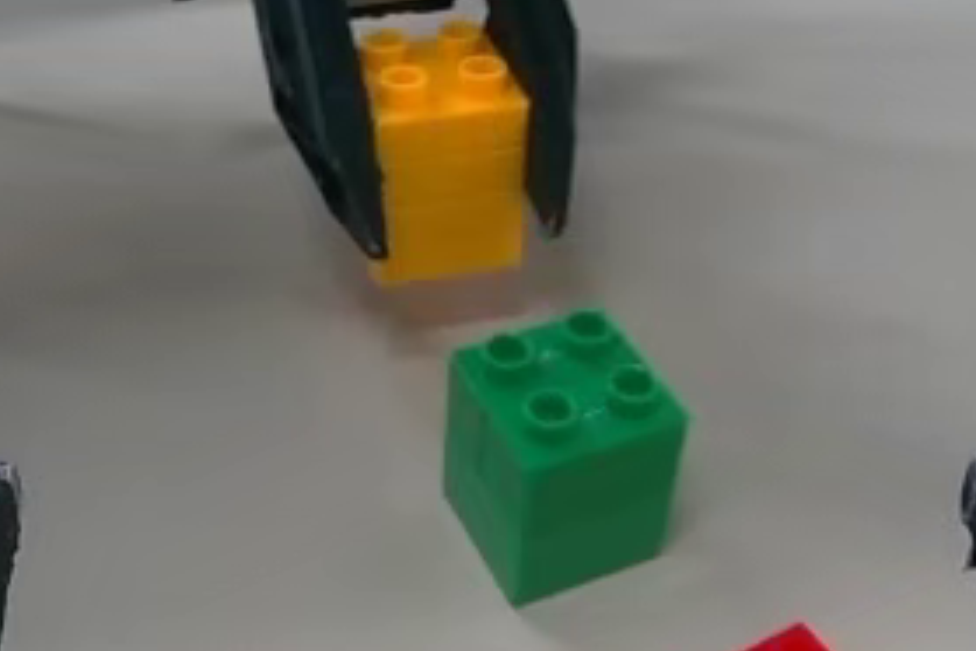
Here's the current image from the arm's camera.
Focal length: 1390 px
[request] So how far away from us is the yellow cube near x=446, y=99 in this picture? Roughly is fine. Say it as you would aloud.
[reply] twenty-seven centimetres
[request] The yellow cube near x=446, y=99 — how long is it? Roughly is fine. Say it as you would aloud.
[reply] five centimetres
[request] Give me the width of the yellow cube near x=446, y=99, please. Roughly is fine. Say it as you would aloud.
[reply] three centimetres
